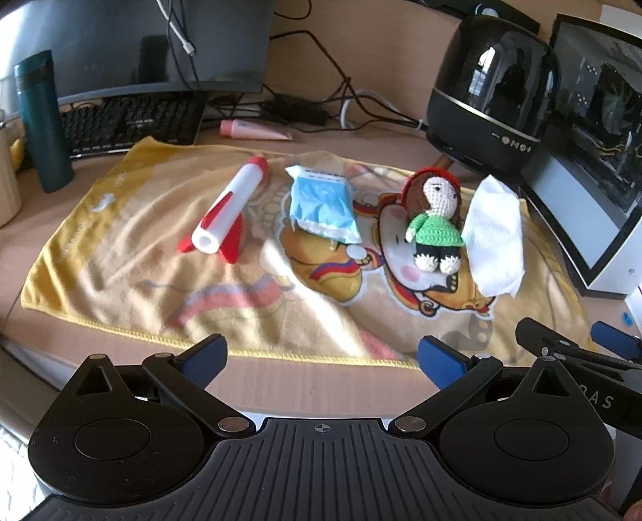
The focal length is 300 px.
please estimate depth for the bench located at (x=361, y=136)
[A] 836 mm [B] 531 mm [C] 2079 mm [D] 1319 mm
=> B
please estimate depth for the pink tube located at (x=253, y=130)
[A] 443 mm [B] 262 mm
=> A
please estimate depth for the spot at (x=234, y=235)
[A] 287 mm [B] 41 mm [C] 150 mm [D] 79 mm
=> A
